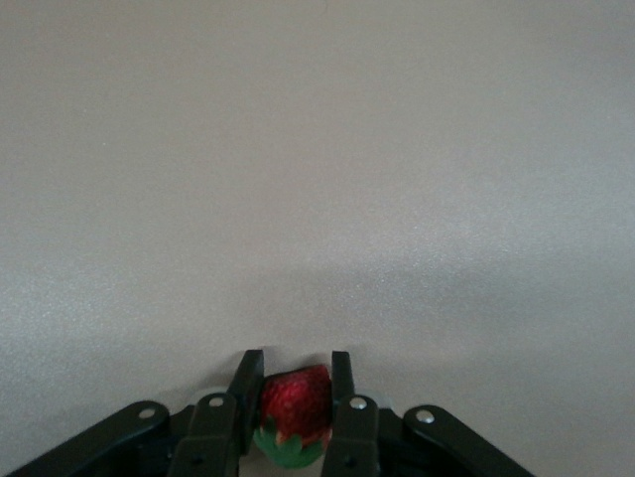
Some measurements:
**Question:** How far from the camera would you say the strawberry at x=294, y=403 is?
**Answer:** Roughly 13.3 centimeters from the viewpoint.

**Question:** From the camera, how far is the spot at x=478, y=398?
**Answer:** Approximately 17.5 centimeters.

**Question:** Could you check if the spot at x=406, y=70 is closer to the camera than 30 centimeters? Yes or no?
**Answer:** yes

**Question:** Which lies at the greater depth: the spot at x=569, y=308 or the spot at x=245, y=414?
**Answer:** I think the spot at x=569, y=308.

